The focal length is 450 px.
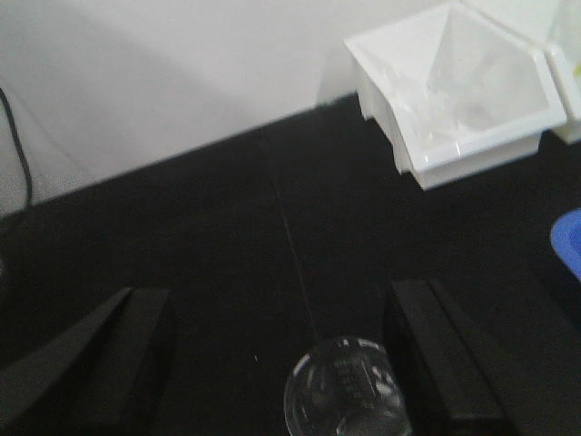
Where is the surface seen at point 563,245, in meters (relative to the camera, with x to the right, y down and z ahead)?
(0.239, 0.035, 0.385)

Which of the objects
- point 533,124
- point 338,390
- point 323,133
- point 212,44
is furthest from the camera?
point 323,133

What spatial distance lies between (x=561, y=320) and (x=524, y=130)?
187mm

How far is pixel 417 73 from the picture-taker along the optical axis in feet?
2.036

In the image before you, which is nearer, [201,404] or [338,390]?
[338,390]

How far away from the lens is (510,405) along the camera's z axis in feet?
0.228

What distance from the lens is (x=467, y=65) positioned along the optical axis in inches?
22.36

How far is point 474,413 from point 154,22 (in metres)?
0.630

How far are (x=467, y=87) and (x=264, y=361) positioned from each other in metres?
0.415

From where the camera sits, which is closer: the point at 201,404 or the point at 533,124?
the point at 201,404

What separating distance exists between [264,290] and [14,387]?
0.428 meters

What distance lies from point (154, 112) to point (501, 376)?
0.665 m

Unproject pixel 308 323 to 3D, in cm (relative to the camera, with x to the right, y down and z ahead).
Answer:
(2.5, 11.8, 44.3)

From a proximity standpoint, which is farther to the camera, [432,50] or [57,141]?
[57,141]

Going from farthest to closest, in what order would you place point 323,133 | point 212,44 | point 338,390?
1. point 323,133
2. point 212,44
3. point 338,390

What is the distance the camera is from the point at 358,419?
29.6 cm

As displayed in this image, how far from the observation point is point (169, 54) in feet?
2.059

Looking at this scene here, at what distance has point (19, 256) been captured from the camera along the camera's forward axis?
69.3 cm

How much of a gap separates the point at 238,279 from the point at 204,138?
0.945ft

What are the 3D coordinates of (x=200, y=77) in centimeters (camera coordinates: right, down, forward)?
(-12.0, -18.5, 65.4)

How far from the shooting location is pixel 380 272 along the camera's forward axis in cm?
46.0

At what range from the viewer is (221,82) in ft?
2.179

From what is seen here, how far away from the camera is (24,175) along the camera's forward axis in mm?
710
